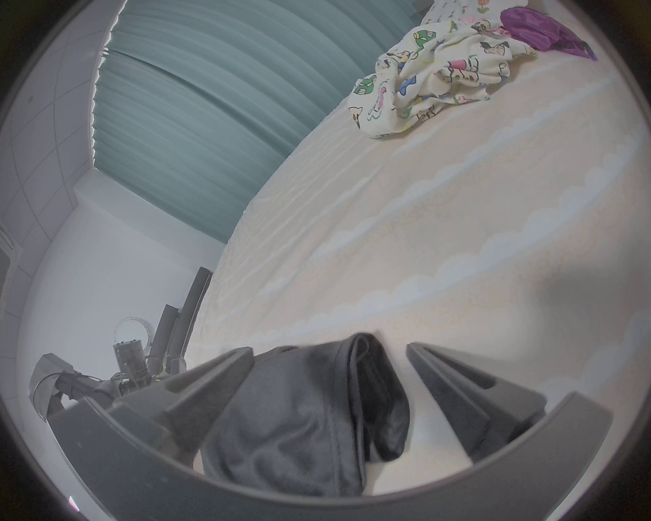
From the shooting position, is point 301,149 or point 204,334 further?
point 301,149

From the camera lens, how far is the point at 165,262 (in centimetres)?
178.6

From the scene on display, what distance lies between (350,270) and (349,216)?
0.220 ft

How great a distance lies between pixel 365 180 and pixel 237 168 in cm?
173.8

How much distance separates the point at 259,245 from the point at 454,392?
445 millimetres

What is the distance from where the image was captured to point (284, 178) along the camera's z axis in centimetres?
64.6

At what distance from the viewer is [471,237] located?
3.29 inches

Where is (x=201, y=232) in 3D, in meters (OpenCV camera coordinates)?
(-1.764, -0.406, 2.177)

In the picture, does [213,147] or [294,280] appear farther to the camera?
[213,147]

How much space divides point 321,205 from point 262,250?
192 mm

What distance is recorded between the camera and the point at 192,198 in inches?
67.37

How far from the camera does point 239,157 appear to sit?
136.9cm

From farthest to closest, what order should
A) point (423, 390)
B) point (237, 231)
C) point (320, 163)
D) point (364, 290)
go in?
point (237, 231)
point (320, 163)
point (364, 290)
point (423, 390)

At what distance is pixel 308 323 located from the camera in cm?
15.8

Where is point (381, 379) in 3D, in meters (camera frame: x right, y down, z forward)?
(0.031, 0.064, 0.082)

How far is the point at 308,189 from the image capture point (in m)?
0.348

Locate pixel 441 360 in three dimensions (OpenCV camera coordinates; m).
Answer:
(0.052, 0.044, 0.063)

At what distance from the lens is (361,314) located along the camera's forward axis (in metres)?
0.120

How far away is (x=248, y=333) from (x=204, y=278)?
2.313 metres

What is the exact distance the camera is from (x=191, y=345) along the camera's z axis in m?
0.642

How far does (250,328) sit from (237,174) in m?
1.755

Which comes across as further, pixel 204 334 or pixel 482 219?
pixel 204 334

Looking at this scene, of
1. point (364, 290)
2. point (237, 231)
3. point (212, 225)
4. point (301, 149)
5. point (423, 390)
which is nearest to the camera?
point (423, 390)
